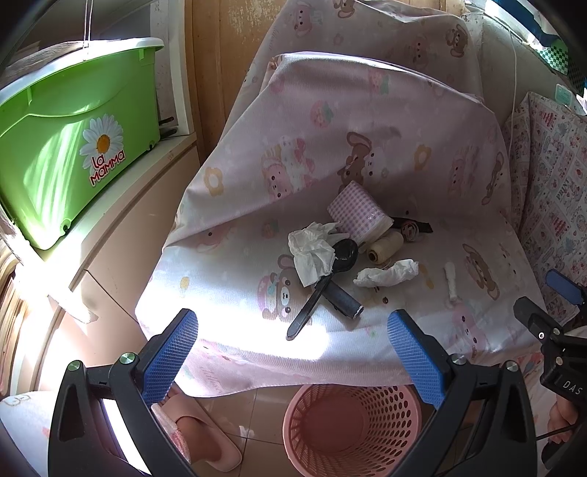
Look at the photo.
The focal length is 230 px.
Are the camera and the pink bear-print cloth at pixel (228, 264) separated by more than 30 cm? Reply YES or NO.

NO.

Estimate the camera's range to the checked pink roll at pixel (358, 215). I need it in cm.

It's 23.7 cm away.

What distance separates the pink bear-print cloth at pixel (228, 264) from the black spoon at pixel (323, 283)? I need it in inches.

Somewhere around 4.0 in.

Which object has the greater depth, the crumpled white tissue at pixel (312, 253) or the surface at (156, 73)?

the surface at (156, 73)

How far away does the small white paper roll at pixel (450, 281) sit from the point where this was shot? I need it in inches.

Roughly 8.6 in.

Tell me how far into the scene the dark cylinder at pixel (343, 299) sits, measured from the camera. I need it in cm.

Roughly 19.8 cm from the viewpoint.

